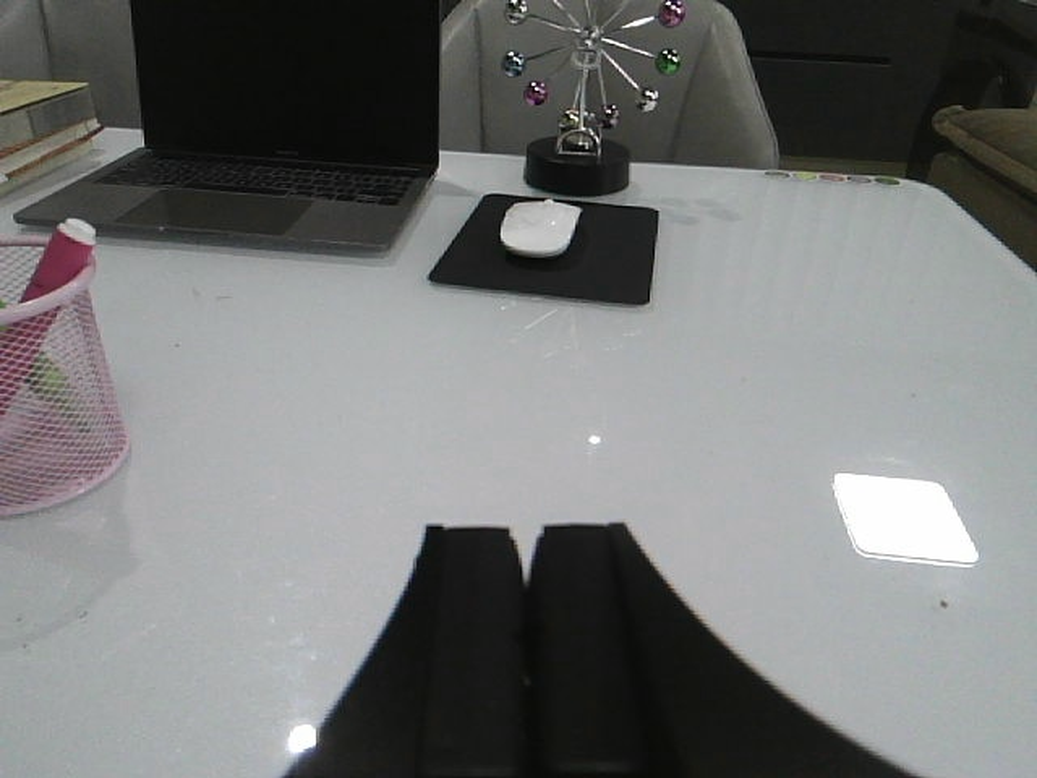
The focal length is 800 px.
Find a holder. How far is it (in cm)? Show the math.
Position in the image: (57, 391)
Edges: (64, 221), (64, 501)
Apparent size = 501 - 221 = 280 px
Real size ≈ 12.7 cm
Distance = focal length · real size / apparent size = 800 · 12.7 / 280 = 36.3 cm
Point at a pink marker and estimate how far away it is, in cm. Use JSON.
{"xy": [60, 261], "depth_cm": 34.5}
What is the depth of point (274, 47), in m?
0.772
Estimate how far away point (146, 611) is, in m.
0.316
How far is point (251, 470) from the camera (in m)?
0.392
